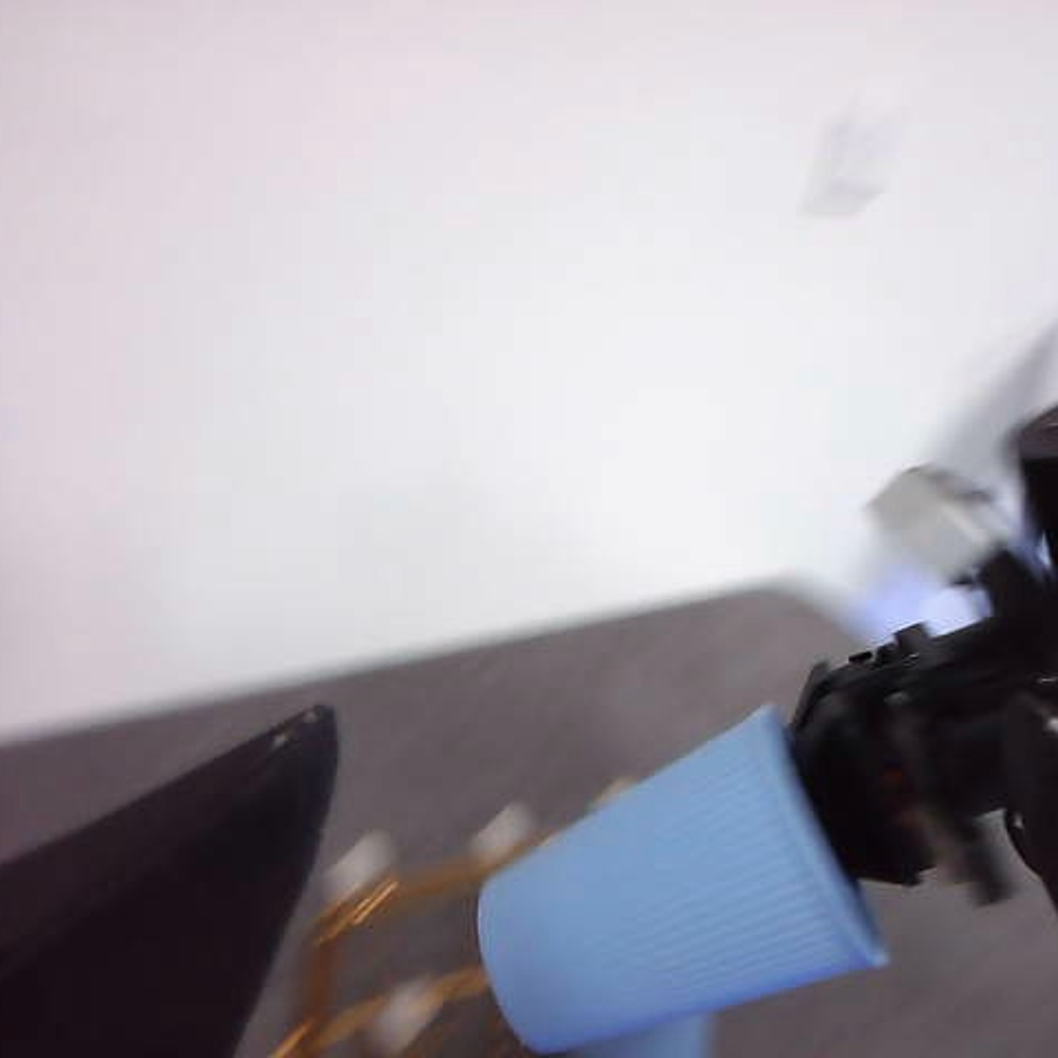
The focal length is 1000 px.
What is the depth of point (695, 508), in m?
1.09
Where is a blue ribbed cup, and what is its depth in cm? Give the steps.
Pixel: (702, 893)
Opposite edges: (611, 803), (708, 1011)
Size in the image = √((708 - 611)² + (1011 - 803)²) = 230 px
True size ≈ 7.2 cm
Depth = focal length · true size / size in the image = 1000 · 7.2 / 230 = 31.3 cm
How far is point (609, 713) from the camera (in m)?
0.96
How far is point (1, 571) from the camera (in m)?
0.72
